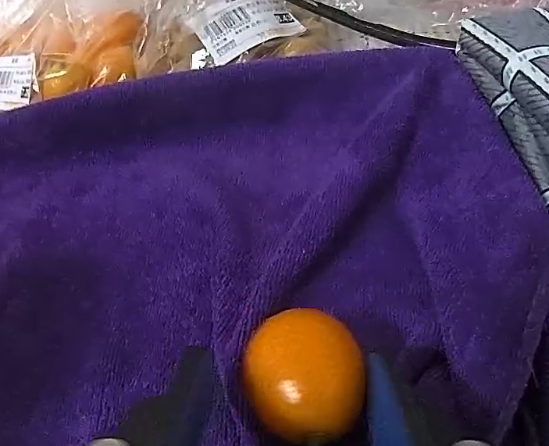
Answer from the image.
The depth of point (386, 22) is 0.23 meters.
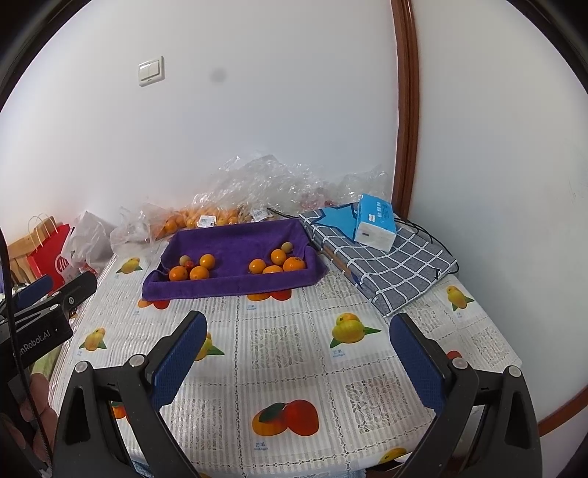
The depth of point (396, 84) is 0.55 meters.
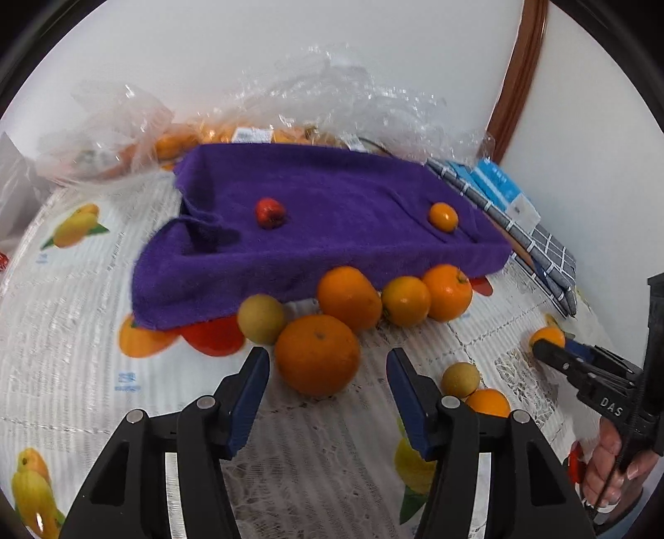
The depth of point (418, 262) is 0.18 meters.
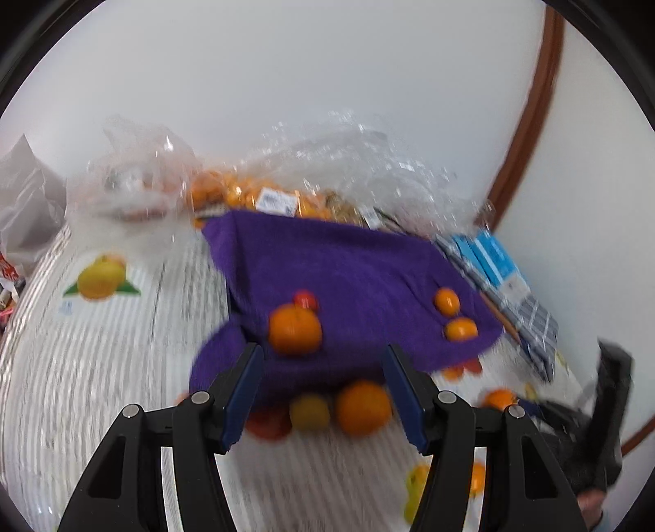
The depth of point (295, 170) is 0.39 meters.
